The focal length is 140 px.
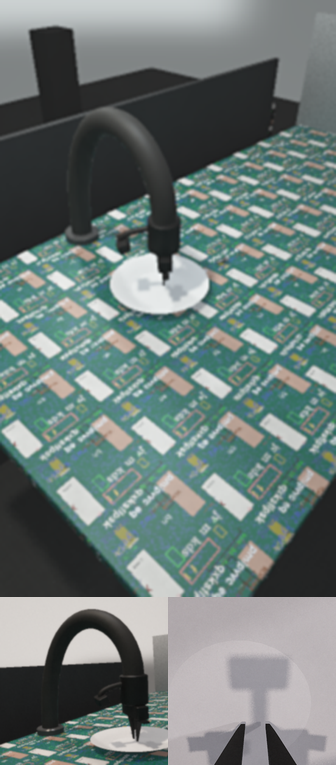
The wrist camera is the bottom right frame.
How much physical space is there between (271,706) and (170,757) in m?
0.108

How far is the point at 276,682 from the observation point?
115 mm

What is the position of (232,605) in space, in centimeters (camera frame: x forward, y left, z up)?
(8.7, 1.2, 4.7)

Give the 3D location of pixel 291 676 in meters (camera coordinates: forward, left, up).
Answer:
(0.114, -0.033, 0.003)

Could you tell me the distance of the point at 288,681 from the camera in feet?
0.378

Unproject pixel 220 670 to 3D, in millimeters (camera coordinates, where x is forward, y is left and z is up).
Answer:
(110, 24, 8)

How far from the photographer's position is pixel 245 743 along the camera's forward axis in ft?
0.453

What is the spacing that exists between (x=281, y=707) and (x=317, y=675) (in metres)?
0.042

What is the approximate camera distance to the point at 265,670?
0.111 m

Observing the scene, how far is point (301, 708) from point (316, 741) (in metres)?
0.040

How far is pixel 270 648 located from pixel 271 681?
0.027 m

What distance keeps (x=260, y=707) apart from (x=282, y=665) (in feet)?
0.140

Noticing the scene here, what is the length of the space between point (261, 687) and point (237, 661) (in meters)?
0.029

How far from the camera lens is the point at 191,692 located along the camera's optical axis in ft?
0.382

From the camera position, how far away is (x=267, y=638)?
0.101m

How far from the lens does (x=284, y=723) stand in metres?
0.131

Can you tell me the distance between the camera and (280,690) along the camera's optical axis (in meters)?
0.118

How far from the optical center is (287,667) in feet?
0.364
